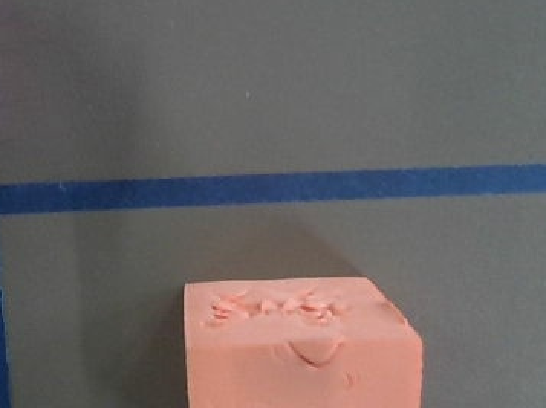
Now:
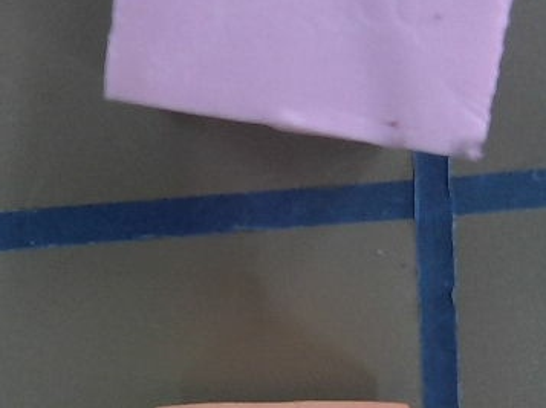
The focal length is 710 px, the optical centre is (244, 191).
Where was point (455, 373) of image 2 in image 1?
[2, 339]
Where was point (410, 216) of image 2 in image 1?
out of view
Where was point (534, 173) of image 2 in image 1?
[60, 185]
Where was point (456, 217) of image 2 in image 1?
out of view
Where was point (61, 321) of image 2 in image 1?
out of view
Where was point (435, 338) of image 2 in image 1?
out of view
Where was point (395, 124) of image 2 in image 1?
out of view
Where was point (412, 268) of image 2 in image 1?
out of view
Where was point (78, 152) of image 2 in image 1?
out of view
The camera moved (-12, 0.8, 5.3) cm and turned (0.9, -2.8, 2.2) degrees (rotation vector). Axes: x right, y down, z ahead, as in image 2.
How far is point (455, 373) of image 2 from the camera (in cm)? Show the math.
In image 1: (2, 339)
Lens distortion: small
Without the rotation = (2, 339) rotated by (-0.9, 2.8, -2.2) degrees = (45, 357)
Parallax in x = 45 - 455 = -410 px
Pixels from centre = 45 - 244 = -199 px
Depth = (focal length × move right - pixels from centre × move ahead) / parallax = (710 × (-12) - (-199) × 5.3) / (-410) = (-8520 - (-1054.7)) / (-410) = -7465.3 / (-410) = 18.2 cm
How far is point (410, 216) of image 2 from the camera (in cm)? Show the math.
In image 1: out of view, so can't triangulate
Depth by eye ≈ 17.7 cm
